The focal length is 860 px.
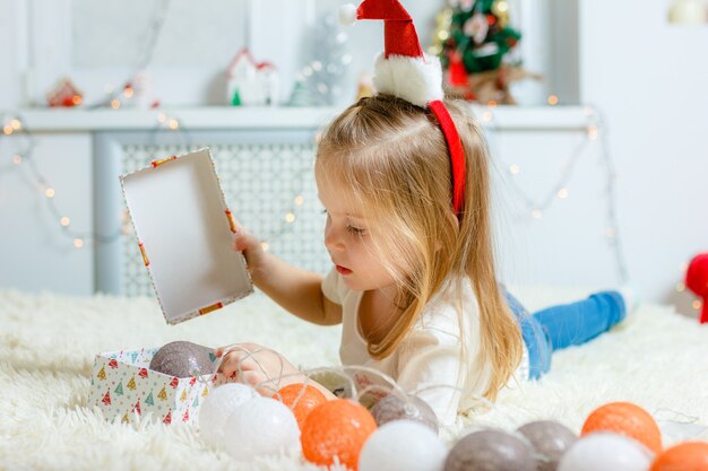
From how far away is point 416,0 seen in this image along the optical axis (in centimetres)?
240

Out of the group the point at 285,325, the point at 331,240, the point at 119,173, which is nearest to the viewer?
the point at 331,240

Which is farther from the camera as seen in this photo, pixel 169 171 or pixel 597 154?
pixel 597 154

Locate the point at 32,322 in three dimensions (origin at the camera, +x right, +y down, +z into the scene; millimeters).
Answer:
(-584, 158, 1559)

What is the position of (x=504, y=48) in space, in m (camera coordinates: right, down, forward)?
(0.40, -0.50, 2.28)

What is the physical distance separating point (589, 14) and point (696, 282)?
0.76m

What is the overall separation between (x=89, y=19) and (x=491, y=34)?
1.09 metres

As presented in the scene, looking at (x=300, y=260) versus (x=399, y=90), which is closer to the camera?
(x=399, y=90)

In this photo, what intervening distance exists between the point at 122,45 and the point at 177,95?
198 mm

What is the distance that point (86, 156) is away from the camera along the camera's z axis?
2236 millimetres

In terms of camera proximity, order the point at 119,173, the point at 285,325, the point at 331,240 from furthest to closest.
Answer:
the point at 119,173, the point at 285,325, the point at 331,240

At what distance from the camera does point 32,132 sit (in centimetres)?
223

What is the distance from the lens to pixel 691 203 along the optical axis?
2.30 m

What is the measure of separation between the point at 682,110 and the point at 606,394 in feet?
4.64

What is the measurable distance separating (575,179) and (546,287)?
0.42 m

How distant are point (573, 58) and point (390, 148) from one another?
1.45m

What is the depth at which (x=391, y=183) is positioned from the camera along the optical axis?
1058 mm

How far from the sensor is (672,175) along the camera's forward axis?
230cm

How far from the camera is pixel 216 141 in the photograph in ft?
7.34

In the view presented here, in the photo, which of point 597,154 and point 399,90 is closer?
point 399,90

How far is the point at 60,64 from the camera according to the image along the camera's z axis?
234 centimetres

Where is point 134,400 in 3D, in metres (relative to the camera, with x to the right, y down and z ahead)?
(-0.23, 0.18, 0.91)

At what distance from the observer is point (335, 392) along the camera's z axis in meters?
1.14
